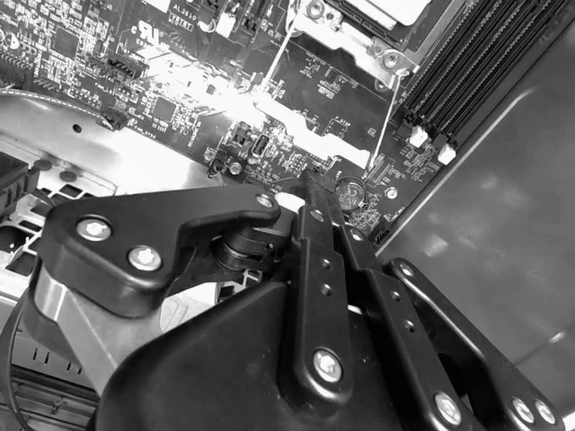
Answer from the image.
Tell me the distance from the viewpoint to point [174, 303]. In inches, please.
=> 6.8 in
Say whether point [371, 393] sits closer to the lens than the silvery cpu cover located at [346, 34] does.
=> yes
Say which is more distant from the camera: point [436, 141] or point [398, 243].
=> point [398, 243]
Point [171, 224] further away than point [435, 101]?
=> no
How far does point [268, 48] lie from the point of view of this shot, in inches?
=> 7.3 in
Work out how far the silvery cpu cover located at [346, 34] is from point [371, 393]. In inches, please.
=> 6.4 in
